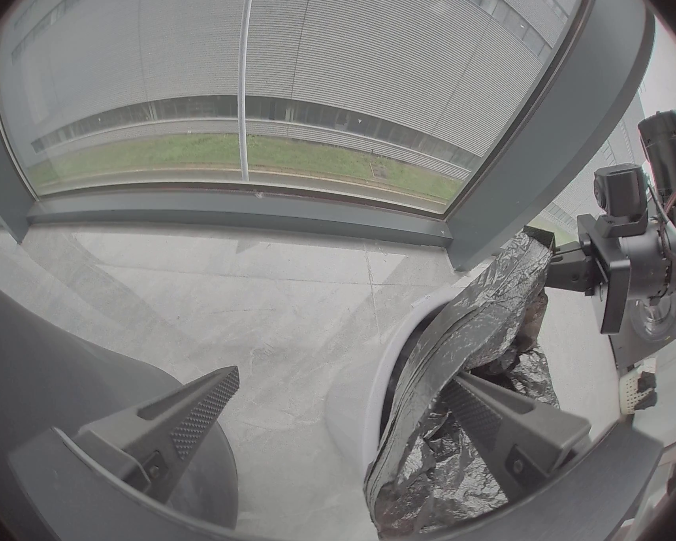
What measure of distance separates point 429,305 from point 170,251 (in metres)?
0.48

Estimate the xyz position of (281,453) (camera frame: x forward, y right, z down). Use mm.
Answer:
(243, -84, 280)

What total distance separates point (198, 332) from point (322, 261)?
0.28 meters

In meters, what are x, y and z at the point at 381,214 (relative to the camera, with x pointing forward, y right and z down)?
(0.500, 0.109, -0.140)

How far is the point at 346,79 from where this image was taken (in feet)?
0.89

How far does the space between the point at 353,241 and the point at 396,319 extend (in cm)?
20.6

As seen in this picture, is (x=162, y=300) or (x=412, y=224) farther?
(x=412, y=224)

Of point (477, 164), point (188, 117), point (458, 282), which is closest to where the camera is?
point (188, 117)

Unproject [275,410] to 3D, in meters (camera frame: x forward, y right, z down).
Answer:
(0.276, -0.096, 0.221)

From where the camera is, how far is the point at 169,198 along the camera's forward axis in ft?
1.21

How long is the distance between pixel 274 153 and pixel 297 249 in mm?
218

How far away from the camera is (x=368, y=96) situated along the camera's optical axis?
29.8cm

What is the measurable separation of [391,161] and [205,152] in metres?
0.42

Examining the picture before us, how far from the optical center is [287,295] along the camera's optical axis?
1.258 feet

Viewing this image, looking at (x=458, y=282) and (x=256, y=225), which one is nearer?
(x=256, y=225)

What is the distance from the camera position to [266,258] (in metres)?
0.41

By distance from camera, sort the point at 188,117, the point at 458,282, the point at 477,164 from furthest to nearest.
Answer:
1. the point at 458,282
2. the point at 477,164
3. the point at 188,117

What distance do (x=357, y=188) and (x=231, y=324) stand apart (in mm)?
414

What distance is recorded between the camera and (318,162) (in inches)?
16.64

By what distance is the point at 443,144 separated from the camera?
1.250 feet

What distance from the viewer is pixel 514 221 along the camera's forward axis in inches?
14.07

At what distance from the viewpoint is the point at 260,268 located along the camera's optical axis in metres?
0.40

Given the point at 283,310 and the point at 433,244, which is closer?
the point at 283,310
